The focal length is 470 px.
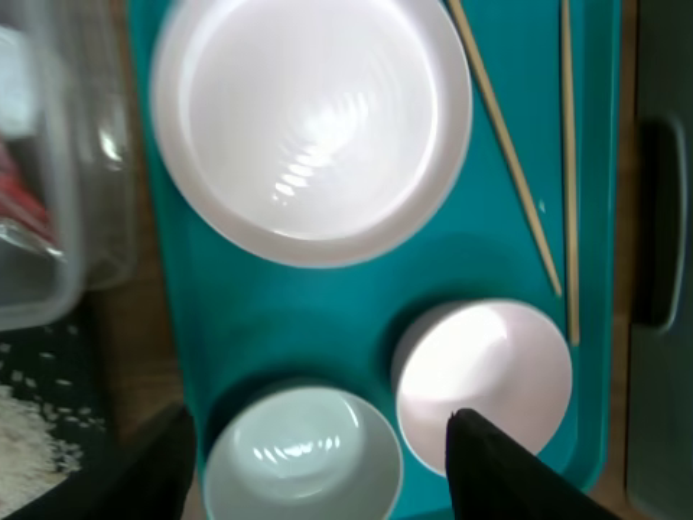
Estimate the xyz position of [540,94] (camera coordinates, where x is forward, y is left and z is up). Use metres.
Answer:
(0.321, -0.130, 0.111)

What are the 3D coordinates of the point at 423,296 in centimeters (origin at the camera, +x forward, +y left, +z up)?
(32.7, -5.3, -2.5)

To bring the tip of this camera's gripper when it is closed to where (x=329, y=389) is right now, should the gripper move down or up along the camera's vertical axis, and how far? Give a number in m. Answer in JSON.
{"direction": "down", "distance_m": 0.046}

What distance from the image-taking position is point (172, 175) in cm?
25.6

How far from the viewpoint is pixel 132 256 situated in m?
0.278

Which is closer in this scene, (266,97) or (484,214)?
(266,97)

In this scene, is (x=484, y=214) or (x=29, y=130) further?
(x=484, y=214)

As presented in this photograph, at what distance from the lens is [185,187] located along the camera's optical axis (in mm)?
261

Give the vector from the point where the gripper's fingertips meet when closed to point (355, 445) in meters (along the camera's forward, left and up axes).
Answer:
(0.231, -0.012, -0.095)

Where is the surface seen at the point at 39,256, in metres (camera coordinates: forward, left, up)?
(0.232, 0.157, 0.002)

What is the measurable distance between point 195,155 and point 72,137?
65mm

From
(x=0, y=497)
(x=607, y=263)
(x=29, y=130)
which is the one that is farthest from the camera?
(x=607, y=263)

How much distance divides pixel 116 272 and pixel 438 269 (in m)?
0.207

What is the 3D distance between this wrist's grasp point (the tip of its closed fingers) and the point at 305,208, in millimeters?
211

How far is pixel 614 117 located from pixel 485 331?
0.168m

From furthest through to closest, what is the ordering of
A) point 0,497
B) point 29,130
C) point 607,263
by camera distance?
point 607,263
point 0,497
point 29,130

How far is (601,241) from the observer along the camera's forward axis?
1.118 feet

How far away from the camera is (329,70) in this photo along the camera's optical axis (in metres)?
0.284

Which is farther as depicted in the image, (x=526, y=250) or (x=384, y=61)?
(x=526, y=250)

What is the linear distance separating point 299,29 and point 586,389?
330 mm

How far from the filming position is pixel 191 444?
95 millimetres

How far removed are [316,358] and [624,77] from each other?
0.954ft

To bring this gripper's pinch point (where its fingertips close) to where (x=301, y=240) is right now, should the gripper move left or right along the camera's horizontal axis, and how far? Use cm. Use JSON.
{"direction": "left", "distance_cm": 2.3}

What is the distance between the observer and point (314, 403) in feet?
1.044

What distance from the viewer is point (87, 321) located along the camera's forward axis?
276 mm

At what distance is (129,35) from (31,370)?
0.676 ft

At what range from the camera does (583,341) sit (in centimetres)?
36.1
